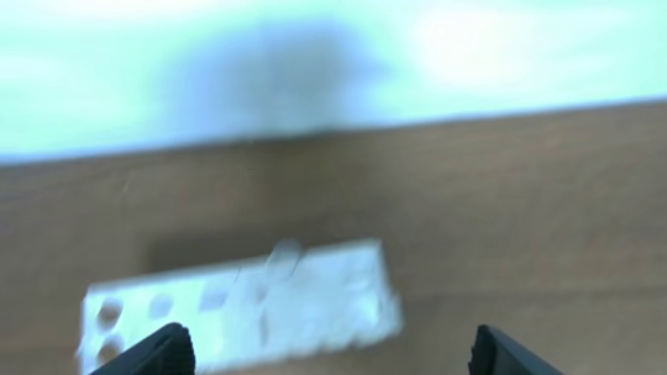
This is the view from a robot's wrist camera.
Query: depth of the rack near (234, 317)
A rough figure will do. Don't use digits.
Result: Twenty-three centimetres.
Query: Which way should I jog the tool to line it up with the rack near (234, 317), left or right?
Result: Left.
